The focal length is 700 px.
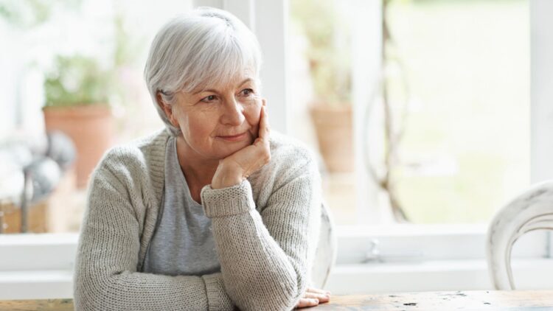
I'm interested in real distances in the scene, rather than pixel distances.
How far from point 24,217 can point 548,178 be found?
169 cm

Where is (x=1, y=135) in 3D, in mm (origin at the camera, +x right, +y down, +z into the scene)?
(-905, -64, 2307)

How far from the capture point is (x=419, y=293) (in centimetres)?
164

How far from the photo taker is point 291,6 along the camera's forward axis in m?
2.41

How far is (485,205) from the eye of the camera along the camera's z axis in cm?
248

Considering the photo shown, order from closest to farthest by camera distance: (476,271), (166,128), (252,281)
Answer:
(252,281), (166,128), (476,271)

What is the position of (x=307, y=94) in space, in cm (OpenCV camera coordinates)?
(13, -25, 289)

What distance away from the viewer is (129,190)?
1.66 m

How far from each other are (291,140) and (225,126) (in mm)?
236

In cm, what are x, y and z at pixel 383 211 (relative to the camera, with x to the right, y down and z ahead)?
(37, 20, 246)

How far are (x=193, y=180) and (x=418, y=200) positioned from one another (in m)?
1.05

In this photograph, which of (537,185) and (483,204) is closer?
(537,185)

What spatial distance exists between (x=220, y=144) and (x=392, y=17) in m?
1.02

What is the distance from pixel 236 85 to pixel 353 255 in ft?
2.88

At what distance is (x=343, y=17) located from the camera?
2498mm

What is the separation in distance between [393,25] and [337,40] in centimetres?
34

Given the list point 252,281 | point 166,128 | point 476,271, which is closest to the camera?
point 252,281

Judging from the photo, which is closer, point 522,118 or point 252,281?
point 252,281

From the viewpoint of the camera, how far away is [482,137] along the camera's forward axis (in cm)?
245

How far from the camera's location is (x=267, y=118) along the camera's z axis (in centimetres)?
165

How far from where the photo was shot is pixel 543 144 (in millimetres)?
2209

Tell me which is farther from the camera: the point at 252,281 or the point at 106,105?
the point at 106,105

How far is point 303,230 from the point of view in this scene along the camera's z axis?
5.23 ft
